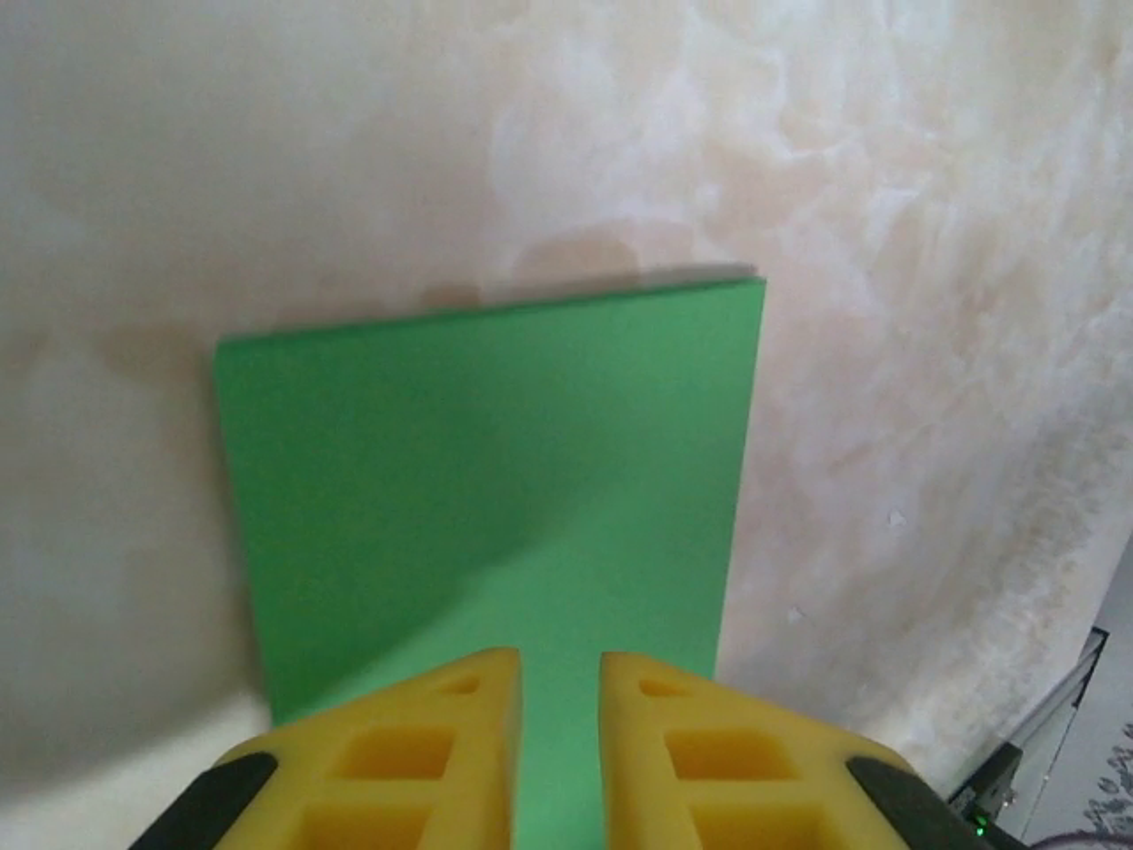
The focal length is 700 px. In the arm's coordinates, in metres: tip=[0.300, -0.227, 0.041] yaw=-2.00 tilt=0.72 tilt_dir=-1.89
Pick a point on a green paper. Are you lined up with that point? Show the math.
Green paper: pixel (514, 477)
Going straight down, the gripper lands at: (465, 607)
Error right in the picture ≈ 0.010 m
Error up in the picture ≈ 0.020 m
Picture right, in the arm's axes = (cos(yaw), sin(yaw)) = (cos(-2.00), sin(-2.00)) = (-0.416, -0.909)
Picture up, in the arm's axes = (-sin(yaw), cos(yaw)) = (0.909, -0.416)
Move = error right × picture right + error up × picture up = 0.010 × (-0.416, -0.909) + 0.020 × (0.909, -0.416) = (0.014, -0.017) m
New position = tip + move = (0.300, -0.227) + (0.014, -0.017) = (0.314, -0.244) m
Distance to move = √(0.014² + (-0.017)²) = 0.022 m
Lined up (within 0.02 m)? 0.022 ≥ 0.02, so no
